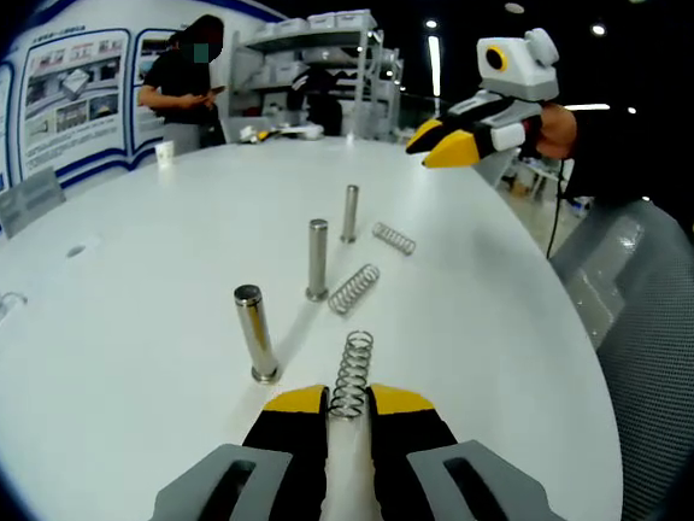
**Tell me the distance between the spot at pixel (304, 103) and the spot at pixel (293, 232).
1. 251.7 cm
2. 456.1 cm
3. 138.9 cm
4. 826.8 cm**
1

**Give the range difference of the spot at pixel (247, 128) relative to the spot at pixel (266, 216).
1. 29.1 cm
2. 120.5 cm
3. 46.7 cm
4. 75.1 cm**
4

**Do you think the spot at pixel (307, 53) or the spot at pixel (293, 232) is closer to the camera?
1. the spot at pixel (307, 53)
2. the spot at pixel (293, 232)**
2

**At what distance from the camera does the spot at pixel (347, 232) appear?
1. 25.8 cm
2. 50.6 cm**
1

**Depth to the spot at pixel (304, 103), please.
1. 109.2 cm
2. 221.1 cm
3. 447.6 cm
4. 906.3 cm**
2

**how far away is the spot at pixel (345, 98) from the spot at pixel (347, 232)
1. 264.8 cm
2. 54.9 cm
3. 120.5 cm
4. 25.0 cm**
1

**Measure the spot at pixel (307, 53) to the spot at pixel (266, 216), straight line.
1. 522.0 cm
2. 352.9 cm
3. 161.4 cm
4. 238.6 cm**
2

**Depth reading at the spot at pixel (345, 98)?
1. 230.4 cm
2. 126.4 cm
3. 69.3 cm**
1

